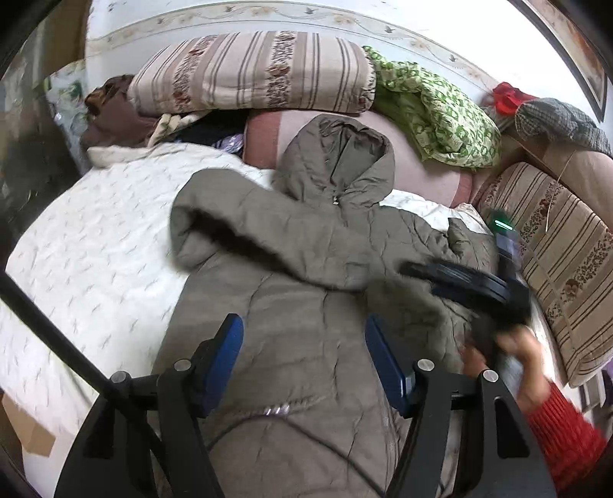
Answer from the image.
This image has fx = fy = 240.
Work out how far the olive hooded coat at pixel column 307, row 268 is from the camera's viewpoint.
32.5 cm
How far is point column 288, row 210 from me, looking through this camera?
34.4 cm
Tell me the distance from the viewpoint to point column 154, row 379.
6.7 cm
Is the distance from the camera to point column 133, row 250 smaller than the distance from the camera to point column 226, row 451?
nope
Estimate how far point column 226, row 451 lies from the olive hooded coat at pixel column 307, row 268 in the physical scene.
25.0 cm
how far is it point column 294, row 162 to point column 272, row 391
43.1 cm
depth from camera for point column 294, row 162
47.8 cm
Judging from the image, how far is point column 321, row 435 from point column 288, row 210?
29.6 cm
